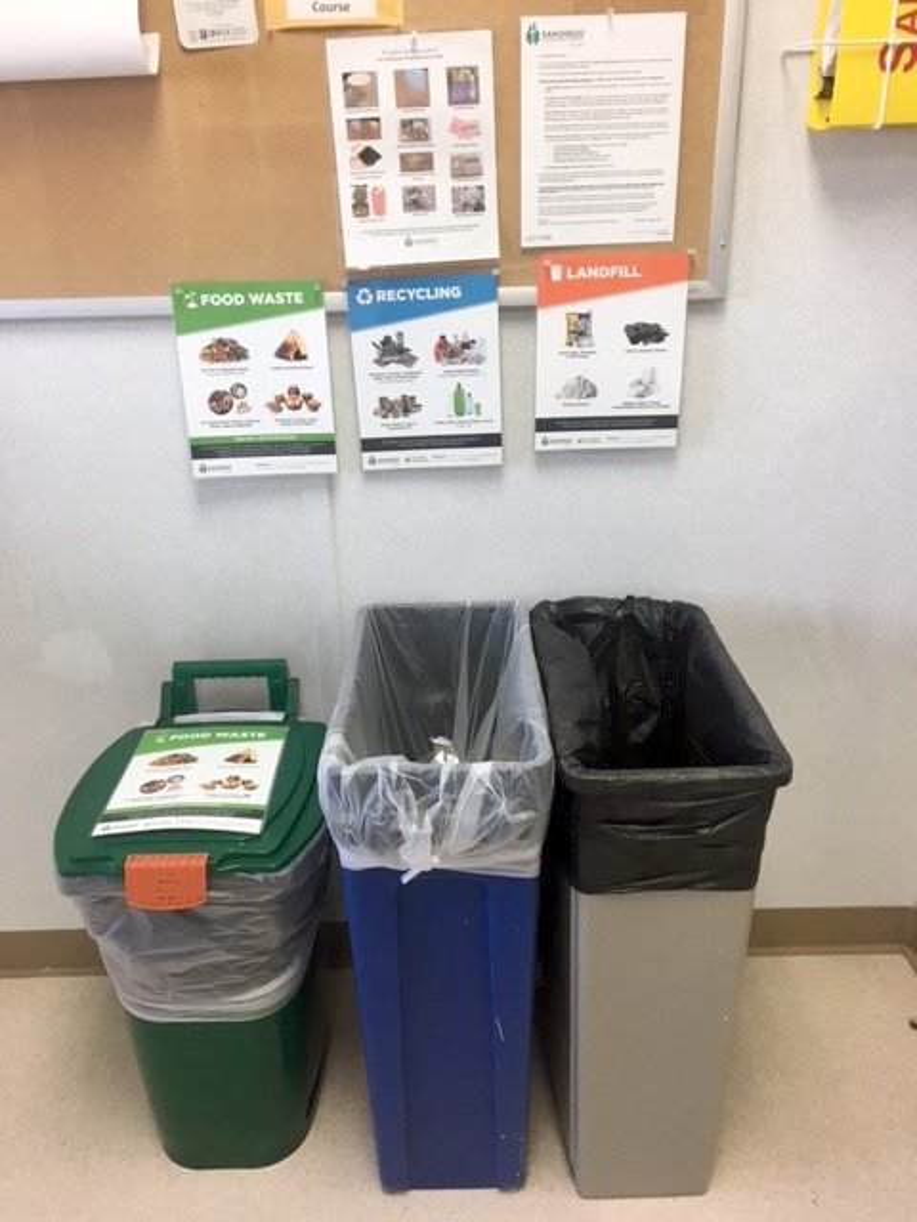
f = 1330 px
Before I do anything, I need to know how wide the green food waste bin located at (213, 913) is. Use meters. Return JSON. Answer: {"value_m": 0.32}
Before I do anything, I need to know how wide the blue recycling bin located at (440, 879) is. Use meters. Return JSON. Answer: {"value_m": 0.25}
Before I do anything, I need to know how wide the gray landfill bin located at (646, 884) is. Use meters. Return JSON. Answer: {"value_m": 0.27}
